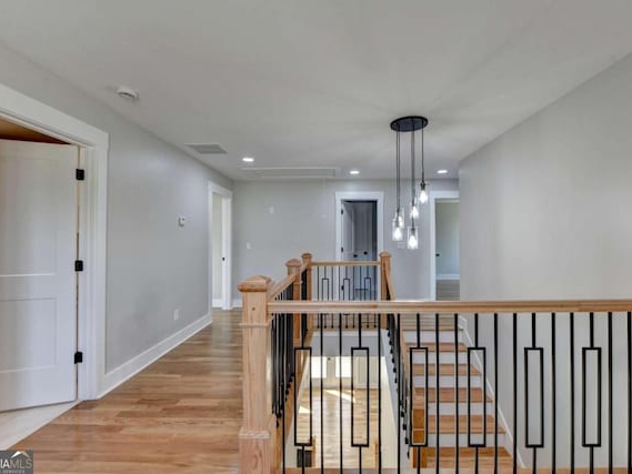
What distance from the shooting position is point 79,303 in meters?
2.69

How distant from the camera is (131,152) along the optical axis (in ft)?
10.4

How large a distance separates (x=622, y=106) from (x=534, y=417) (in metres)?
2.69

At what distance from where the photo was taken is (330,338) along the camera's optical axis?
438cm

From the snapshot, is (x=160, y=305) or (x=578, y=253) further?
(x=160, y=305)

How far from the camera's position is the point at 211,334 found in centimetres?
455

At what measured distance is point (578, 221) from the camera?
252cm

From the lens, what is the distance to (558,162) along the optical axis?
2730mm

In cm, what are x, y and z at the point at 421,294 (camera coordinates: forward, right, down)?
(599, 181, 99)

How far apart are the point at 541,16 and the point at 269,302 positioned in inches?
75.2

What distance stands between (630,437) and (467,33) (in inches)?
83.1

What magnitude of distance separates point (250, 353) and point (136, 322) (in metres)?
2.09

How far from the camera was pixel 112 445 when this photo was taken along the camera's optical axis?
2.15m

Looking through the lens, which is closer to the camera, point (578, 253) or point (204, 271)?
point (578, 253)

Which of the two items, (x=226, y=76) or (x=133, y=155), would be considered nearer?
(x=226, y=76)

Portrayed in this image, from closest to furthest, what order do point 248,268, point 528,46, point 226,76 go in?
point 528,46 → point 226,76 → point 248,268

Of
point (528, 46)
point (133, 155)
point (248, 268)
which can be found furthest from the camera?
point (248, 268)

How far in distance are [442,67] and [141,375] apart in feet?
11.4

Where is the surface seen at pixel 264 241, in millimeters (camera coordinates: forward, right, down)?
(6117, -896, 78)

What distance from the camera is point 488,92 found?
2500 millimetres

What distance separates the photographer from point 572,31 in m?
1.78

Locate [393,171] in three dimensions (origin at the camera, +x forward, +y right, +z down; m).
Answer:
(5.32, 1.19, -1.00)

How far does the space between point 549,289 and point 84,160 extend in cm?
386
